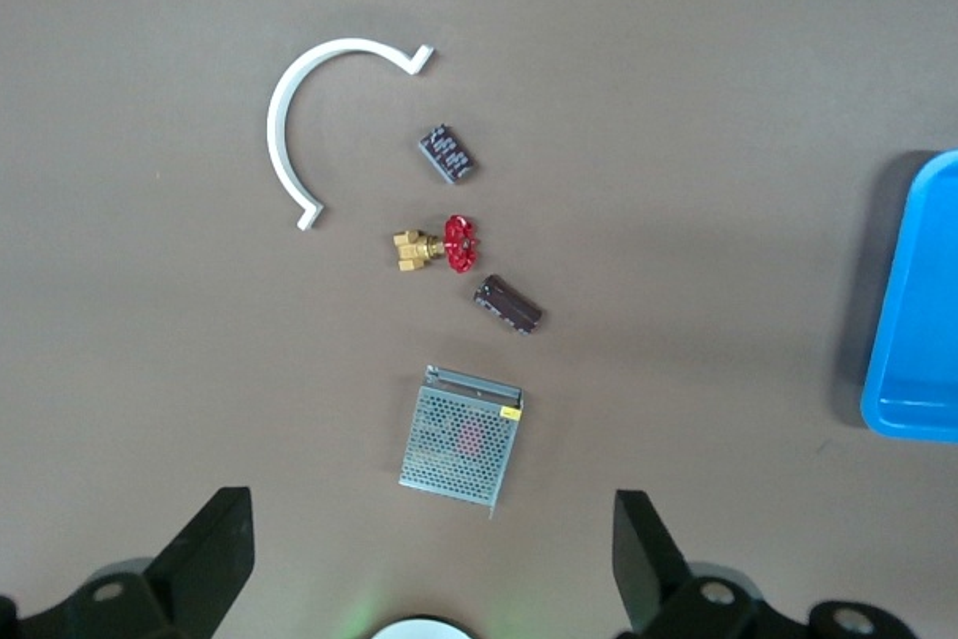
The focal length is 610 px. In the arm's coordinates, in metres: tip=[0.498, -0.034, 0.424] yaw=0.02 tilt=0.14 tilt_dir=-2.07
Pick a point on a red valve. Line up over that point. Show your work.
Red valve: pixel (460, 244)
Going straight down, the gripper lands at: (492, 261)
Gap right in the image ≈ -0.026 m
Gap up in the image ≈ 0.023 m
Image right, in the arm's axes = (cos(yaw), sin(yaw)) = (cos(0.02), sin(0.02)) = (1.000, 0.020)
Image up, in the arm's axes = (-sin(yaw), cos(yaw)) = (-0.020, 1.000)
Move = gap right × image right + gap up × image up = -0.026 × (1.000, 0.020) + 0.023 × (-0.020, 1.000) = (-0.026, 0.022) m
Target = tip + move = (0.498, -0.034) + (-0.026, 0.022) = (0.472, -0.012) m
Distance to move = √((-0.026)² + 0.022²) = 0.034 m
Lined up already (within 0.02 m)? 0.034 ≥ 0.02, so no
